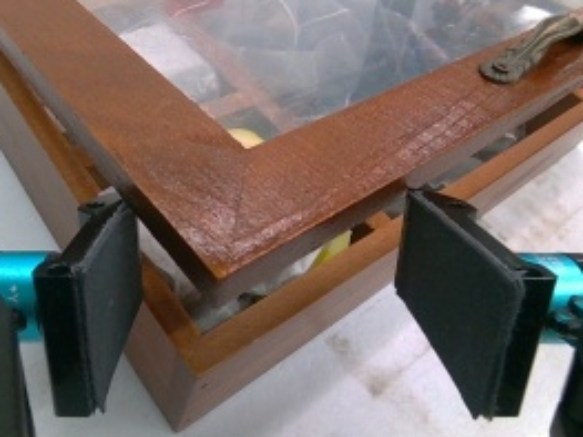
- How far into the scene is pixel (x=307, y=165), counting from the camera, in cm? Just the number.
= 9.7
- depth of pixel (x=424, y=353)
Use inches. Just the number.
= 6.9
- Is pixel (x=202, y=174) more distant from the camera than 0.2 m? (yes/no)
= No.
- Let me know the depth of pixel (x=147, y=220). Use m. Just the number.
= 0.087
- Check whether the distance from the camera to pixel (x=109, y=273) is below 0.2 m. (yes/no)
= Yes.
